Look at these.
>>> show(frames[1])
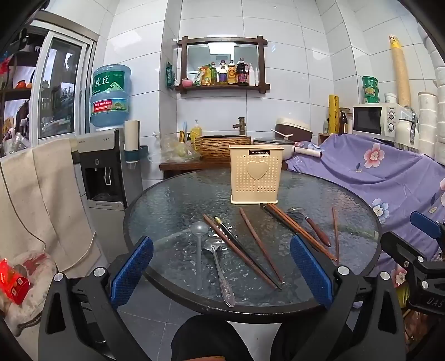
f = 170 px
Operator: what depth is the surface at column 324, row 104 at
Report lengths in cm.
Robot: 127.0 centimetres.
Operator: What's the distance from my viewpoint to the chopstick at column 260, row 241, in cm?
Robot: 30.2 centimetres.
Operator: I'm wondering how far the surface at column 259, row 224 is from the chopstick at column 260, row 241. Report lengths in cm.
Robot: 7.3 centimetres.
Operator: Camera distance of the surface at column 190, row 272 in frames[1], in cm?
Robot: 23.9 centimetres.
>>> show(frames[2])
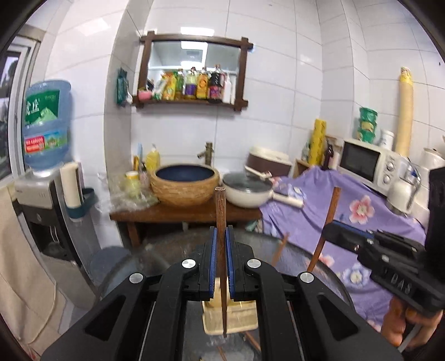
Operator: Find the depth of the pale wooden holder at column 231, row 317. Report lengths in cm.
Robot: 25.4 centimetres.
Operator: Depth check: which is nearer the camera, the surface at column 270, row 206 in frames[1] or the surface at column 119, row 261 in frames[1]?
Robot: The surface at column 119, row 261 in frames[1].
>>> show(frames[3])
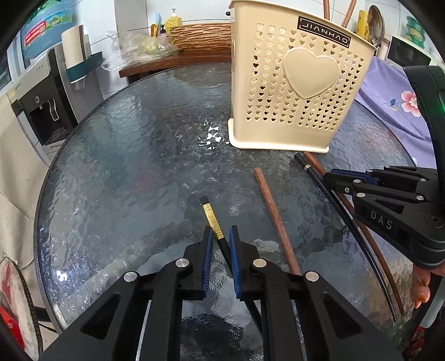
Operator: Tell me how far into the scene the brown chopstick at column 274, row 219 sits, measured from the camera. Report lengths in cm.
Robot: 13.5 centimetres.
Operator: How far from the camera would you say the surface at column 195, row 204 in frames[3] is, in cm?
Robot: 14.8 centimetres.
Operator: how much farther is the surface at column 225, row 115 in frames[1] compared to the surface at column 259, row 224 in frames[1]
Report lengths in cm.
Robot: 97.4 centimetres.
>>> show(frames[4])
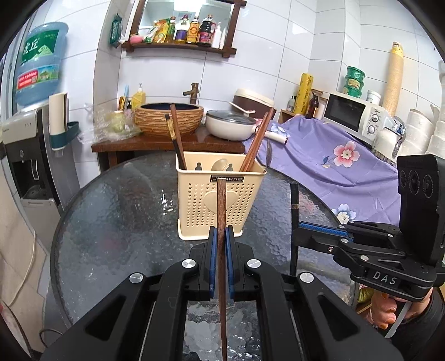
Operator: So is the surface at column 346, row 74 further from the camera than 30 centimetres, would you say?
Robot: Yes.
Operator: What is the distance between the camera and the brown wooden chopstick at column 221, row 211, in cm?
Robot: 11.6 centimetres.
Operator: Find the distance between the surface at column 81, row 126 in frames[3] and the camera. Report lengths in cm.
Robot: 23.8 centimetres.
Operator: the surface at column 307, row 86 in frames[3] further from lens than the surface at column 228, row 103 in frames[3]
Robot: No.
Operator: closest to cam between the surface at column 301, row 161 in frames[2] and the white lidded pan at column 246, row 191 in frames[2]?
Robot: The white lidded pan at column 246, row 191 in frames[2].
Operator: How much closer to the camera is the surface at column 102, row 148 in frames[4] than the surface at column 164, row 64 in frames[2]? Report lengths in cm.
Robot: 21.9 centimetres.
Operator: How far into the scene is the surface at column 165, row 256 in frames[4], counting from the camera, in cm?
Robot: 28.0 centimetres.
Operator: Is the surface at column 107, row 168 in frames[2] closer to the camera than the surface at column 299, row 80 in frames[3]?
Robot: No.
